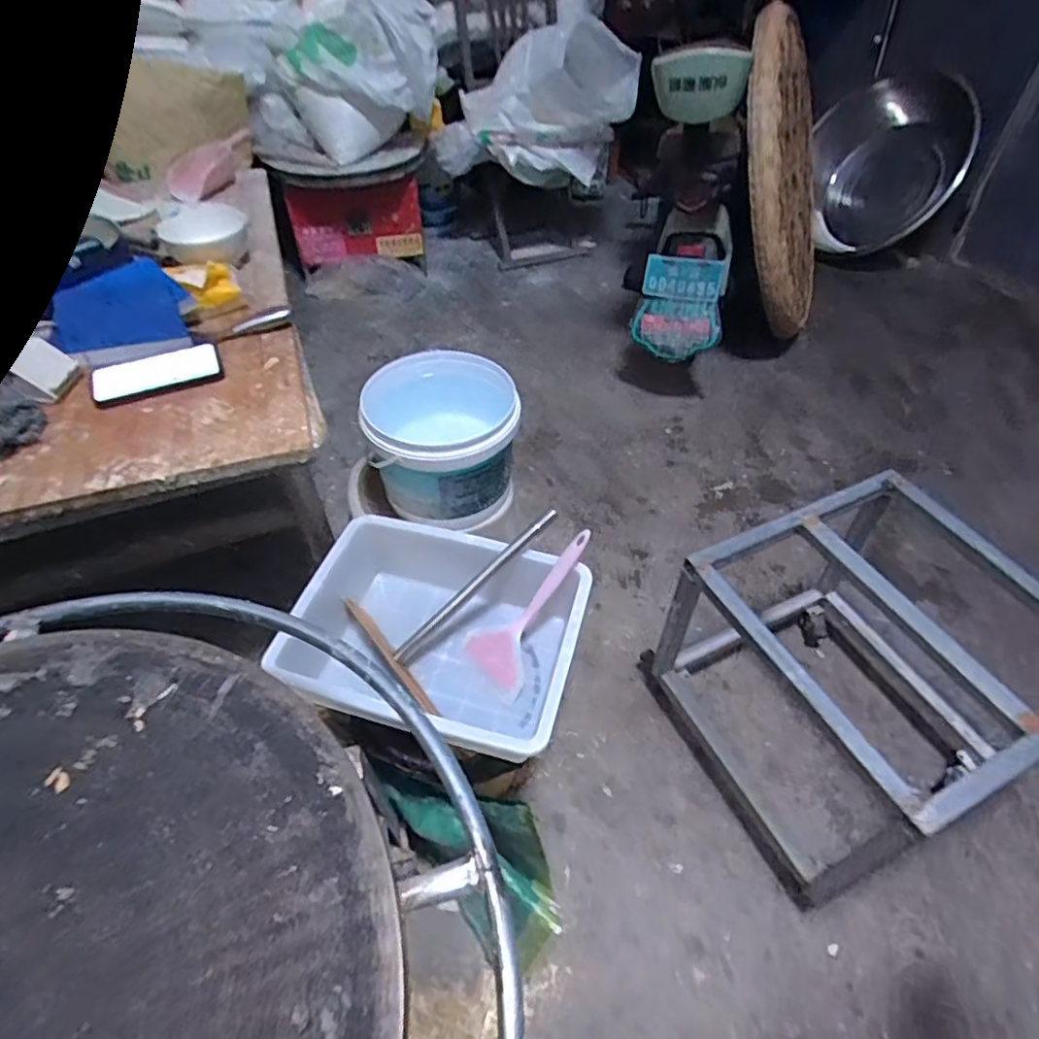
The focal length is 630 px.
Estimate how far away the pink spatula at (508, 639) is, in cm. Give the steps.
Edge pixels: (587, 529), (508, 698)
Physical span across the view ≈ 24.8 cm
Span in pixels = √((587 − 508)² + (698 − 529)²) = 187 px
Depth = focal length × physical span ÷ span in pixels = 630 × 24.8 ÷ 187 = 83.6 cm
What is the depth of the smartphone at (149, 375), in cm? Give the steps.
Edge pixels: (90, 390), (219, 358)
Physical span across the view ≈ 17.6 cm
Span in pixels = √((219 − 90)² + (390 − 358)²) = 133 px
Depth = focal length × physical span ÷ span in pixels = 630 × 17.6 ÷ 133 = 83.4 cm
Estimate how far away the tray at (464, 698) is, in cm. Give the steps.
Edge pixels: (301, 593), (570, 669)
Physical span across the view ≈ 38.1 cm
Span in pixels = √((570 − 301)² + (669 − 593)²) = 280 px
Depth = focal length × physical span ÷ span in pixels = 630 × 38.1 ÷ 280 = 85.7 cm
